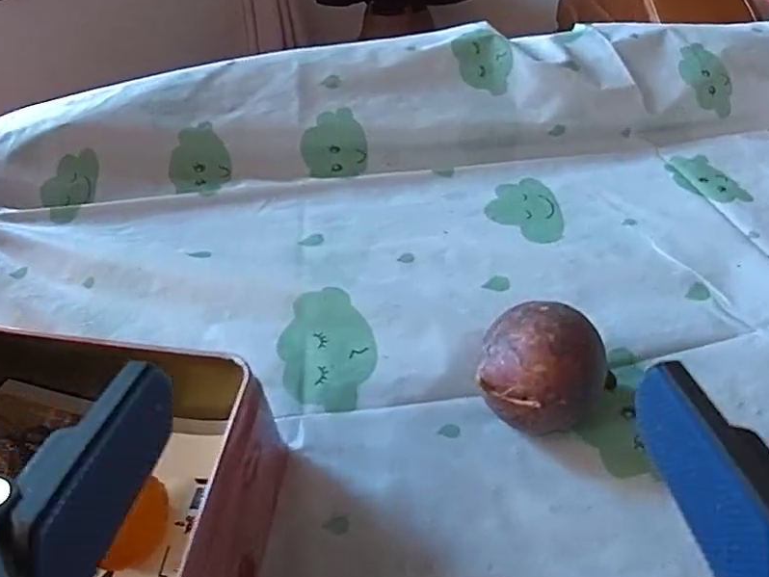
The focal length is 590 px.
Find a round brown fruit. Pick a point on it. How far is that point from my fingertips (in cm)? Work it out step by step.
Where the fingertips would meet: at (402, 355), depth ≈ 13.1 cm
Round brown fruit: at (541, 376), depth ≈ 18.5 cm
Ahead = object depth - fingertip depth = 18.5 - 13.1 = 5.4 cm
Right of the fingertips ≈ 4.5 cm
Down from the fingertips ≈ 2.2 cm
Total distance = √(ahead² + right² + down²) = √(5.4² + 4.5² + 2.2²) = 7.4 cm
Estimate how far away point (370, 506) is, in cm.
18.3
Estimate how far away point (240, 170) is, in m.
0.38
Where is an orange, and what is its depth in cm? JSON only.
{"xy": [144, 528], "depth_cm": 15.7}
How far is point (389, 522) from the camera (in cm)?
17.7
